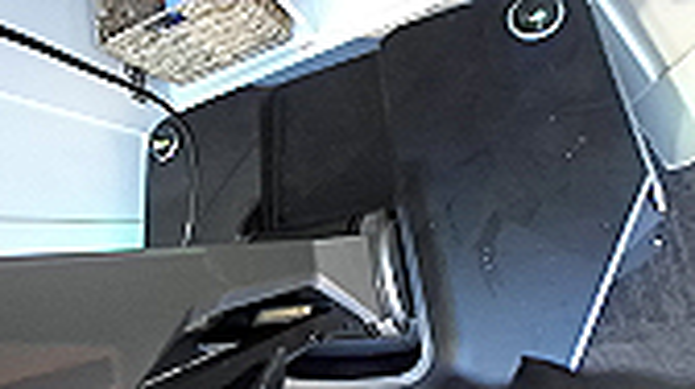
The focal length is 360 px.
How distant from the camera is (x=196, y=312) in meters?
0.150

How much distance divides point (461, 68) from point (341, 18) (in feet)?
1.260

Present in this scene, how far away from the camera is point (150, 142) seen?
59.3 centimetres

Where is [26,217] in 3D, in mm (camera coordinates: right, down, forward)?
(-467, 29, 538)

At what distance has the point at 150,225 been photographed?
575 mm

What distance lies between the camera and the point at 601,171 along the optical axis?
1.134 feet

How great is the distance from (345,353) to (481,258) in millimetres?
202

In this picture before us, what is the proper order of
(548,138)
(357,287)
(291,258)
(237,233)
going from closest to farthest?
1. (291,258)
2. (357,287)
3. (548,138)
4. (237,233)

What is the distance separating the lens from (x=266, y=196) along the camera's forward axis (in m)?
0.505

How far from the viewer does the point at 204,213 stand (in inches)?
20.98

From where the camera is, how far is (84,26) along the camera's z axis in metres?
0.699

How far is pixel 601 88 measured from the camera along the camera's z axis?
1.180 ft

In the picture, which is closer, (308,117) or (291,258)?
(291,258)

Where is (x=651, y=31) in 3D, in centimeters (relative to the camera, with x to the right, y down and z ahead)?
(34.9, -18.5, 39.8)

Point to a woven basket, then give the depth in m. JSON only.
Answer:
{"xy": [192, 35], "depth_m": 0.666}

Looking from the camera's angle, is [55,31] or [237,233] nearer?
[237,233]

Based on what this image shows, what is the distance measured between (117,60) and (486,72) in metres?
0.721

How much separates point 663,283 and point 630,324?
0.078 meters
